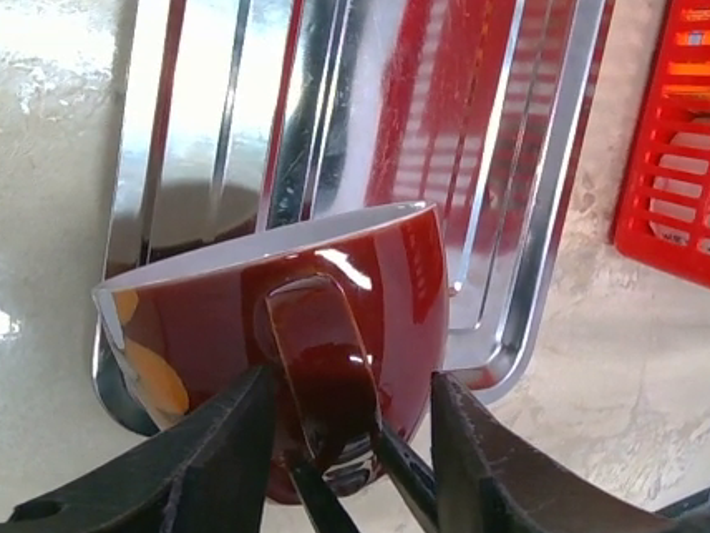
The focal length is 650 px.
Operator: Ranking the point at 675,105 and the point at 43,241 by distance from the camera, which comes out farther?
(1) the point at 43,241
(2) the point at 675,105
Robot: 2
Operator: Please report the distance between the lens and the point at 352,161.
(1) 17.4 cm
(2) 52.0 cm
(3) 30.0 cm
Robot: 3
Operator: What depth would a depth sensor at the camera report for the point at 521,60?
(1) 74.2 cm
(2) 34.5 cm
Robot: 2
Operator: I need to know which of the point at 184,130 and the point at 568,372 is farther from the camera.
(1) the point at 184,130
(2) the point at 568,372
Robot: 2
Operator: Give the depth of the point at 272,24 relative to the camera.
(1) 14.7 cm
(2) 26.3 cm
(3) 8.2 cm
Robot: 2
